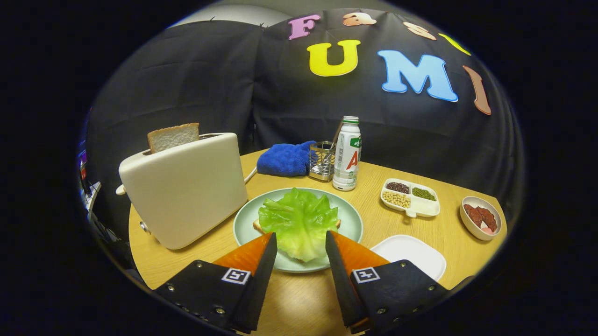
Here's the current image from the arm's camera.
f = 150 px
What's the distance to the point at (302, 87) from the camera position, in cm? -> That's 70.7 cm.
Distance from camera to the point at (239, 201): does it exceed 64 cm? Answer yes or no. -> no
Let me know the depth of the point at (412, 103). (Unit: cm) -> It's roughly 44.0 cm from the lens.
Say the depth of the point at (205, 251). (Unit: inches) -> Depth: 6.9 in.
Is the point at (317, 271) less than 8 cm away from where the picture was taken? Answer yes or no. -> no
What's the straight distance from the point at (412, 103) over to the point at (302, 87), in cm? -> approx 56.4 cm
